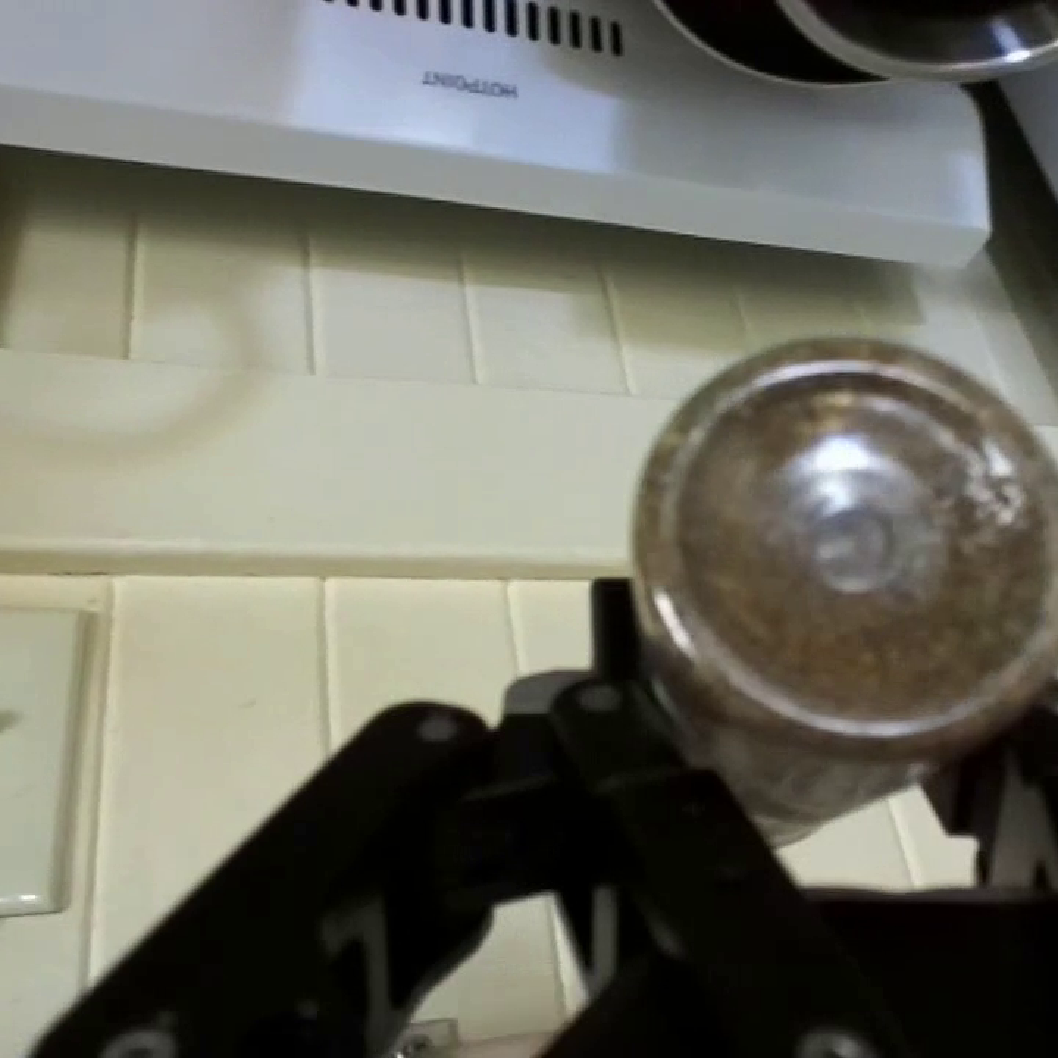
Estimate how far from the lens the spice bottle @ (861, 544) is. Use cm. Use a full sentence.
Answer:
The distance from the camera to the spice bottle @ (861, 544) is 11.5 cm.
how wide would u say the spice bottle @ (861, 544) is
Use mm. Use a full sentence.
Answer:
A grasp on the spice bottle @ (861, 544) requires a jaw opening of about 50 mm.
